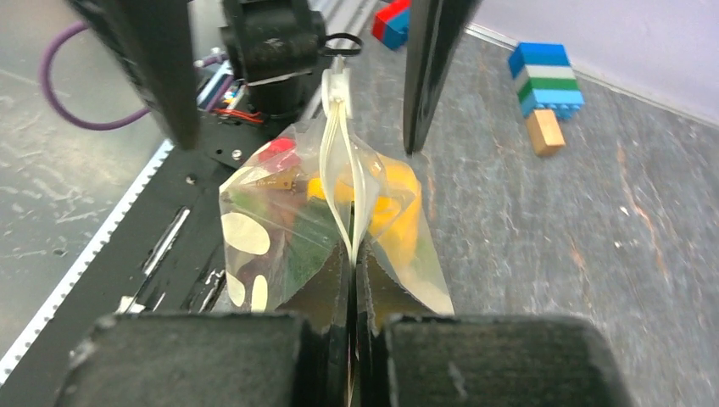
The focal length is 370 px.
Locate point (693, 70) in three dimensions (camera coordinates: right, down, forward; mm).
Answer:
(484, -193, 524)

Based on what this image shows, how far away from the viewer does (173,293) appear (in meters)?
0.337

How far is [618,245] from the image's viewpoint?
0.411m

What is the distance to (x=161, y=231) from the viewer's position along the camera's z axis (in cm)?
35.4

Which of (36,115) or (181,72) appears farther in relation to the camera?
(36,115)

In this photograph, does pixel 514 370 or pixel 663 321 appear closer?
pixel 514 370

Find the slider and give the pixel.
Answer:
(337,85)

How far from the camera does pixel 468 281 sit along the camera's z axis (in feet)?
1.231

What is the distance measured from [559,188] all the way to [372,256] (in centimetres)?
38.9

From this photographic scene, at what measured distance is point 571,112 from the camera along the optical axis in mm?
454

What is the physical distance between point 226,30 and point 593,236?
16.91 inches

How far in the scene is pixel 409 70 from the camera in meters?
0.114

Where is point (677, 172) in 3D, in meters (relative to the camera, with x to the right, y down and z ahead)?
(0.405, -0.041, 0.461)

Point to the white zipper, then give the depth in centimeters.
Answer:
(349,181), 13.4 centimeters

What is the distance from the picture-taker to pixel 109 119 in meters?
0.394

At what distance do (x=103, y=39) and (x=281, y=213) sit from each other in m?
0.097

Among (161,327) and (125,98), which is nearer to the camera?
(161,327)

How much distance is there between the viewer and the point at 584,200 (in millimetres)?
429

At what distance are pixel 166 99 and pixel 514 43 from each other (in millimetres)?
529
